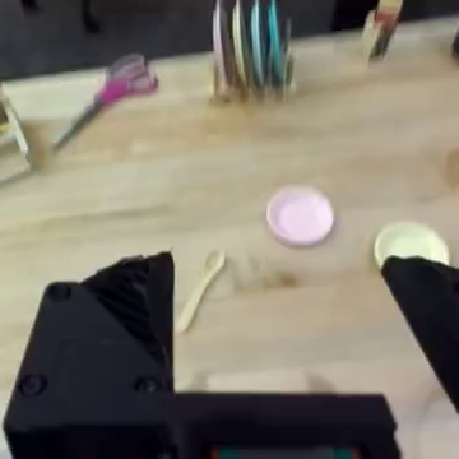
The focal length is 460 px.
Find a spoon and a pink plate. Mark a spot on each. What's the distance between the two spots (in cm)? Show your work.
Spoon: pixel (217, 259), depth ~ 55.8 cm
Pink plate: pixel (298, 209), depth ~ 57.4 cm
Difference in the image plane ~ 11.9 cm
Depth difference = 57.4 - 55.8 = 1.6 cm
Total distance = sqrt(difference in the image plane**2 + depth difference**2) = sqrt(11.9**2 + 1.6**2) = 12.0 cm
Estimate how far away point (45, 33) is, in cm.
199.6
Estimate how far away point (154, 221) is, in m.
0.592
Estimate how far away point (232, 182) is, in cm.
60.8
